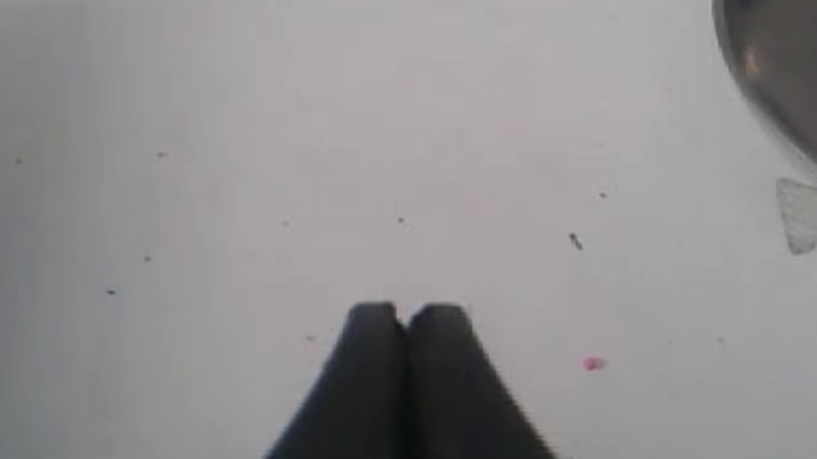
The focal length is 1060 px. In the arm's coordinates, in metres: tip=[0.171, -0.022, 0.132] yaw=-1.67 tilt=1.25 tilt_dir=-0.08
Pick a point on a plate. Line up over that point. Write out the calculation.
Plate: pixel (783, 70)
Spot straight below the gripper: below the image
Gap right in the image ≈ 0.128 m
Gap up in the image ≈ 0.228 m
Image right, in the arm's axes = (cos(yaw), sin(yaw)) = (cos(-1.67), sin(-1.67)) = (-0.099, -0.995)
Image up, in the arm's axes = (-sin(yaw), cos(yaw)) = (0.995, -0.099)
Move = gap right × image right + gap up × image up = 0.128 × (-0.099, -0.995) + 0.228 × (0.995, -0.099) = (0.214, -0.150) m
New position = tip + move = (0.171, -0.022) + (0.214, -0.150) = (0.385, -0.172) m
Length of the move = √(0.214² + (-0.150)²) = 0.261 m
Lined up before moving (within 0.02 m)? 0.261 ≥ 0.02, so no
